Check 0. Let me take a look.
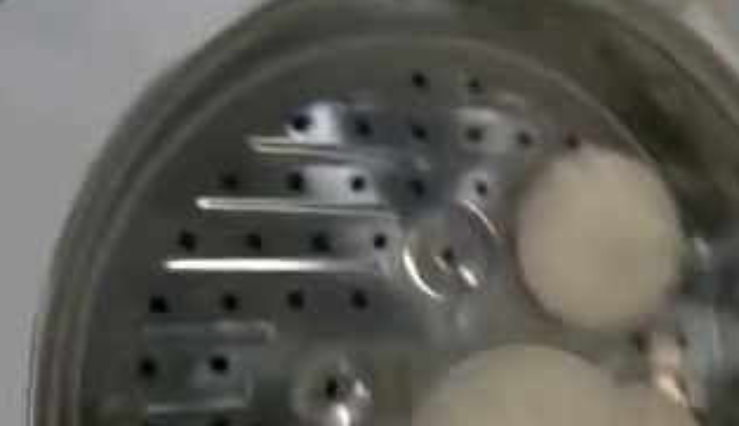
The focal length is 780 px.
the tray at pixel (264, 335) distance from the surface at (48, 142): 20.3 centimetres.
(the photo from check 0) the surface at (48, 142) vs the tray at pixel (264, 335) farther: The surface at (48, 142).
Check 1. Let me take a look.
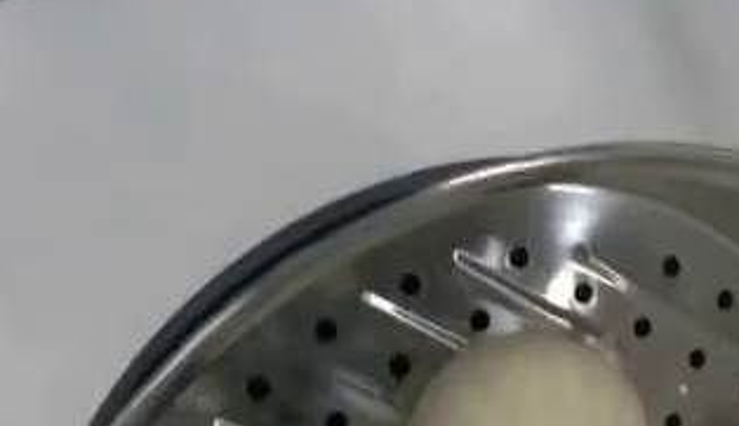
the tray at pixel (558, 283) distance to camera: 24.1 centimetres.
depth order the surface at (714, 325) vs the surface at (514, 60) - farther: The surface at (514, 60).
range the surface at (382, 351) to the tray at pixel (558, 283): 6.0 centimetres.
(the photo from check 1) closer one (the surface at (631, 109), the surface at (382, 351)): The surface at (382, 351).
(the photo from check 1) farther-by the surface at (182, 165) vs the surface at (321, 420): 14.2 centimetres.
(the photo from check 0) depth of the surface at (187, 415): 29.3 centimetres.
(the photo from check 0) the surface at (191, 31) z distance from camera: 47.1 centimetres.
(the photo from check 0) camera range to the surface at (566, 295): 32.5 centimetres.
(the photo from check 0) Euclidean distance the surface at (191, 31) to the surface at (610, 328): 28.9 centimetres.
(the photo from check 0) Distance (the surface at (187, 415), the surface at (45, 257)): 17.7 centimetres.
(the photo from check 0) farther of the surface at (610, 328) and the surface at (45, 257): The surface at (45, 257).
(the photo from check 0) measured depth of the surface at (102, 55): 45.6 centimetres.
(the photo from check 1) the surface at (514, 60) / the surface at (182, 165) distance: 16.9 centimetres.
